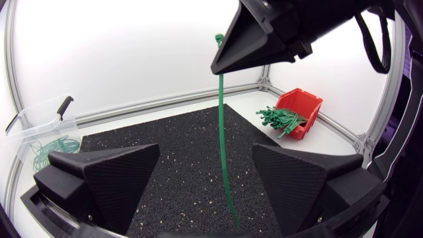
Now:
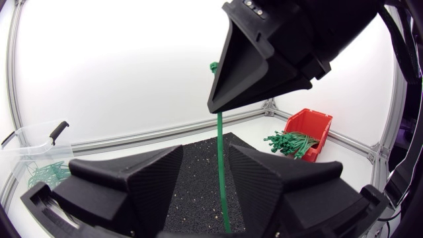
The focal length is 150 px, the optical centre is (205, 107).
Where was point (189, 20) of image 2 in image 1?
out of view
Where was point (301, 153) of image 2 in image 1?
[289, 129]
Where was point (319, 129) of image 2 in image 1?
[309, 110]
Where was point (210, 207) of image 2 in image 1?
[206, 171]
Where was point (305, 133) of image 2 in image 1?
[295, 111]
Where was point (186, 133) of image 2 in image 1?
[184, 103]
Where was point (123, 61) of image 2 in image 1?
[125, 34]
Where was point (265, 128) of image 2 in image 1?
[258, 102]
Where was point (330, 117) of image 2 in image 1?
[321, 100]
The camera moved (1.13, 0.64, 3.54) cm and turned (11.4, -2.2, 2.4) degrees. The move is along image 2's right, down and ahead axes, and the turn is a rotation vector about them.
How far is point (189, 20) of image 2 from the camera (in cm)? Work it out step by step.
Match in image 1: out of view, so can't triangulate
Depth ≈ 53.4 cm
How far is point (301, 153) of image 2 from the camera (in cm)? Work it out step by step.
Match in image 1: (289, 129)
Lens distortion: too large to triangulate
Depth ≈ 33.4 cm
